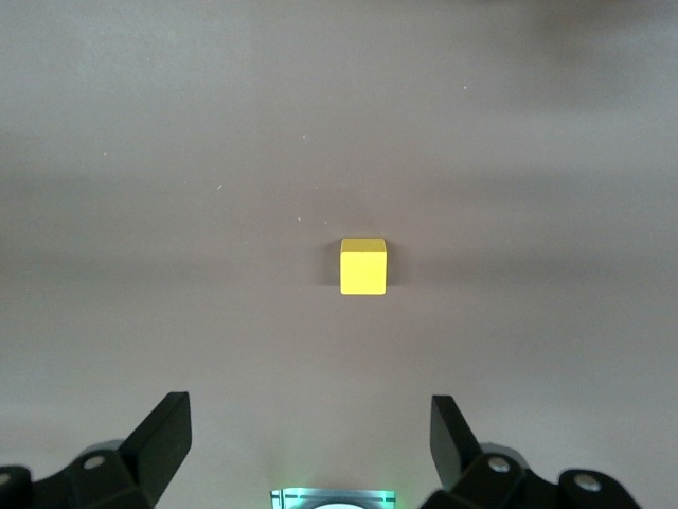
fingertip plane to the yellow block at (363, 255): 27.6cm
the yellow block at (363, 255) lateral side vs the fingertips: Right
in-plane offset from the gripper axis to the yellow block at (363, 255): Right: 3.7cm, then up: 2.9cm
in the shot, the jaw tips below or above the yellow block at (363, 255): Below
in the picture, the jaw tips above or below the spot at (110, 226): Below
